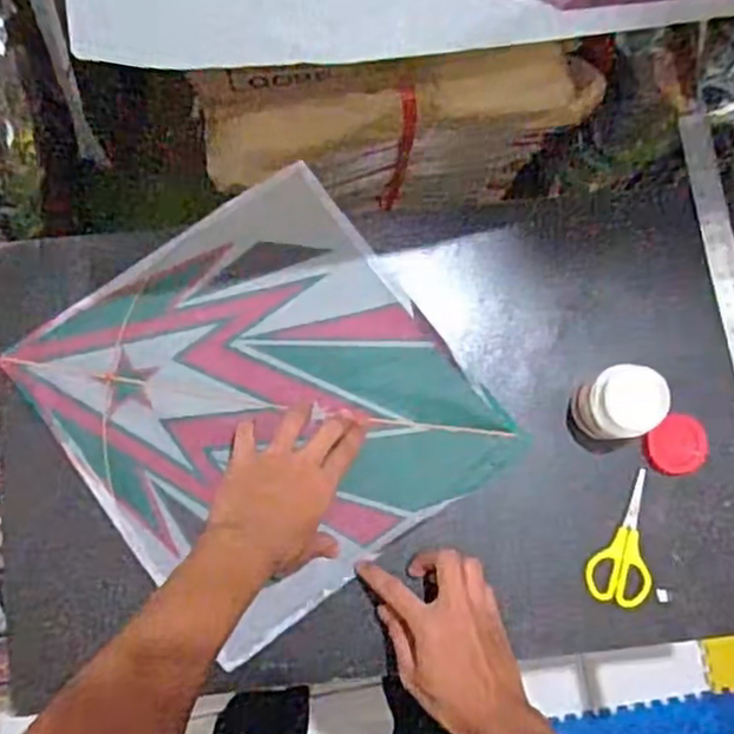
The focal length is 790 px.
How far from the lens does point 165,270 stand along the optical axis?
0.696 meters

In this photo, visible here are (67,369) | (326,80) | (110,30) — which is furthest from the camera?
(326,80)

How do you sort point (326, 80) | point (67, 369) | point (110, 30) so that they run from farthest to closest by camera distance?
point (326, 80) > point (67, 369) > point (110, 30)

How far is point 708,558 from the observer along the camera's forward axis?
684mm

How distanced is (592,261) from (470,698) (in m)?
0.384

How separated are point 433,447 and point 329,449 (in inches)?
4.09

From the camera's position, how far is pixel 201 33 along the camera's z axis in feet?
1.319

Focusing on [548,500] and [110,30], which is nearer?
[110,30]

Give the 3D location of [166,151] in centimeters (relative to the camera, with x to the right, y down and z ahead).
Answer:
(-20.0, -21.6, 79.3)

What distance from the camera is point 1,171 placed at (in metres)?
0.694

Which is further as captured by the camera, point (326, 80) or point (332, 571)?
point (326, 80)

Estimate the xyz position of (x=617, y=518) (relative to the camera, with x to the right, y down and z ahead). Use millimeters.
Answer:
(215, 130, 683)

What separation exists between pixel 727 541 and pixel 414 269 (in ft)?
1.178

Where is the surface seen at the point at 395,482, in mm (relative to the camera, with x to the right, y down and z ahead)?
(25, 98, 680)

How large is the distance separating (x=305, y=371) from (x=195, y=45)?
0.339m

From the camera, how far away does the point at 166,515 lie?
669 millimetres

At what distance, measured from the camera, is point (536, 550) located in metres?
0.673

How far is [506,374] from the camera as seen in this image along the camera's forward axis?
69.4cm

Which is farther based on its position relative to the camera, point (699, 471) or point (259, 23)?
point (699, 471)

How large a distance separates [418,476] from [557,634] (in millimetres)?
172

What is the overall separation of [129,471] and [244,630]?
165mm

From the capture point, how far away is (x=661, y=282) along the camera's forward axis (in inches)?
28.05

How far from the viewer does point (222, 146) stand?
0.797 meters
